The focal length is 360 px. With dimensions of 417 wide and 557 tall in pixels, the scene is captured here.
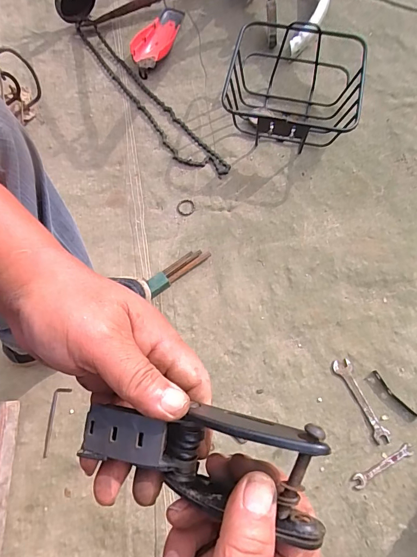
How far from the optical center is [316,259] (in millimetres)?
706

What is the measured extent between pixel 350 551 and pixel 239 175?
691 mm

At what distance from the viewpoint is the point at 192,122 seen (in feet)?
2.60

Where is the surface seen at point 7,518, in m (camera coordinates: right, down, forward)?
(-0.325, 0.387, 0.585)

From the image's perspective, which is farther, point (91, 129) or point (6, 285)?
point (91, 129)

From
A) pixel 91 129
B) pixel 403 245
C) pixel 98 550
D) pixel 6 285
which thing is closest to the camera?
pixel 6 285

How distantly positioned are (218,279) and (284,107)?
1.335ft

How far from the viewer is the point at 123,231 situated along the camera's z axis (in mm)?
732

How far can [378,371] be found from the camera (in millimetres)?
646

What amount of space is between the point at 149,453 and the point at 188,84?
32.14 inches

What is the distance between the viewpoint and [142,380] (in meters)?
0.19

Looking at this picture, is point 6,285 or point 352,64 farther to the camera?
point 352,64

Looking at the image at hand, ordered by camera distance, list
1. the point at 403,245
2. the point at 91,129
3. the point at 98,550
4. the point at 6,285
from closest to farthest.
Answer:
the point at 6,285 < the point at 98,550 < the point at 403,245 < the point at 91,129

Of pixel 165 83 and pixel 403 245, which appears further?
pixel 165 83

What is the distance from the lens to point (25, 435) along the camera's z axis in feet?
2.05

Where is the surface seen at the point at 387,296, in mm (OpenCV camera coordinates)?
(340, 34, 686)

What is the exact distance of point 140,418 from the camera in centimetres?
20.0

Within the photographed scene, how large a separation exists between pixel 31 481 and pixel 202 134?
0.73 m

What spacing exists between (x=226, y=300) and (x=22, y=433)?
0.43m

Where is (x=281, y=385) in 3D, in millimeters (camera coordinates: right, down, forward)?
(130, 190, 644)

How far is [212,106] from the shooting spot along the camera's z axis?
794 mm

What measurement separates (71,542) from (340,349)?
0.55 metres

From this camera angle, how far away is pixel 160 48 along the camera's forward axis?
83.1cm
